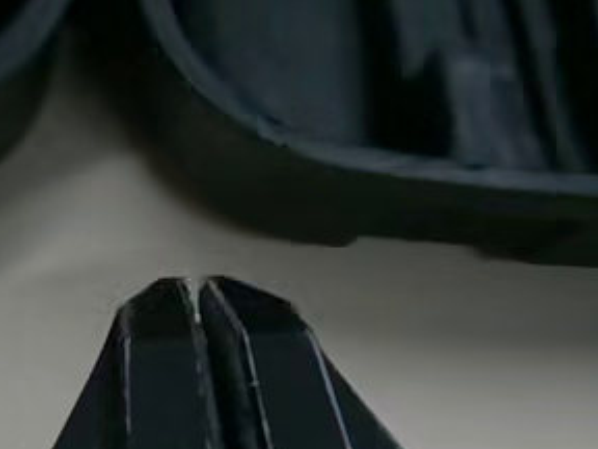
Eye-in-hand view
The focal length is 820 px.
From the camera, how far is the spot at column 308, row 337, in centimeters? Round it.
8 centimeters.

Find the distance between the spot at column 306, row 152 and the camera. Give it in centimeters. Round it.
11 centimeters.

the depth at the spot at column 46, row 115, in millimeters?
129 millimeters.

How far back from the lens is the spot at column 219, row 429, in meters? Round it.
0.06 meters.

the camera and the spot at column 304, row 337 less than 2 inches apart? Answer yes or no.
No.

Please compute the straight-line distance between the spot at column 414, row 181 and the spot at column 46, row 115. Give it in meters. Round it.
0.06 meters.

